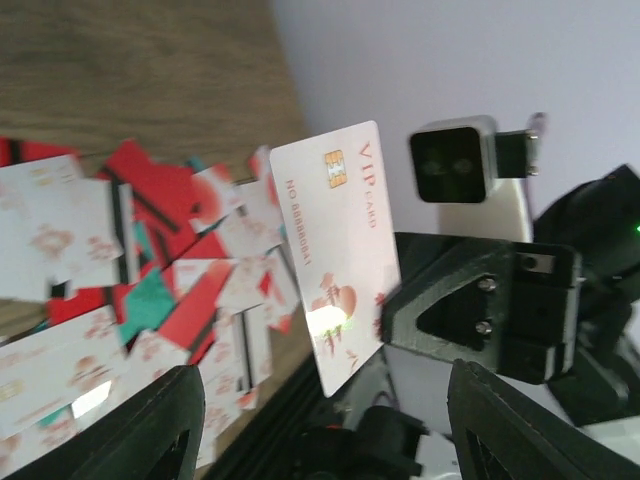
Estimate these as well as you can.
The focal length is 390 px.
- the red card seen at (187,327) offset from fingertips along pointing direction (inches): 8.8
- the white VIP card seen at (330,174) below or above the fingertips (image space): above
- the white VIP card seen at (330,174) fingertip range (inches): 2.6
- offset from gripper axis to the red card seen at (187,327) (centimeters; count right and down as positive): -12.7, 15.1
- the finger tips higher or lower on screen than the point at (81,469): higher
